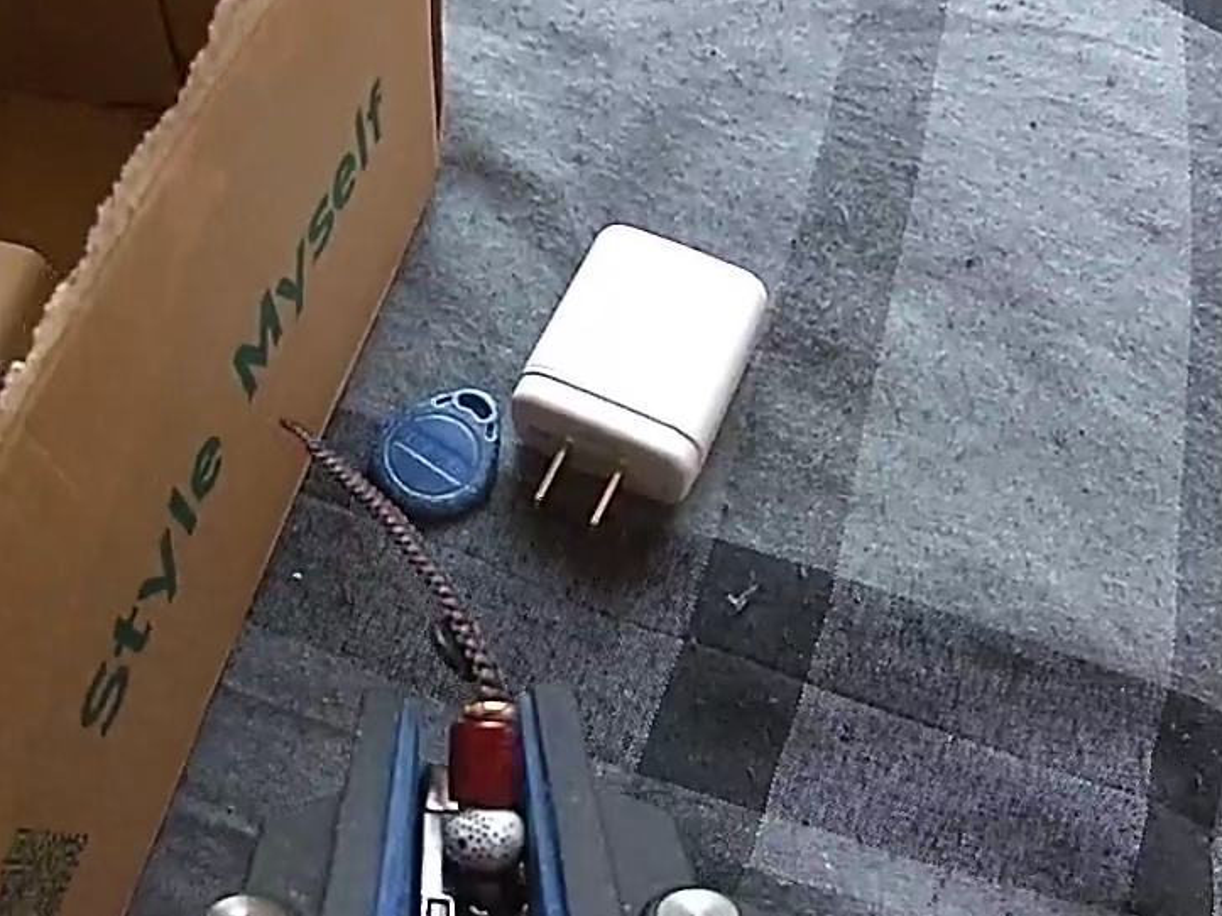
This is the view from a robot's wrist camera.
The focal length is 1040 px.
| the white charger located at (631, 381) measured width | 42 mm |
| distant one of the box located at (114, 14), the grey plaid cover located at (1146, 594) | the box |
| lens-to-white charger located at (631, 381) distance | 213 mm |
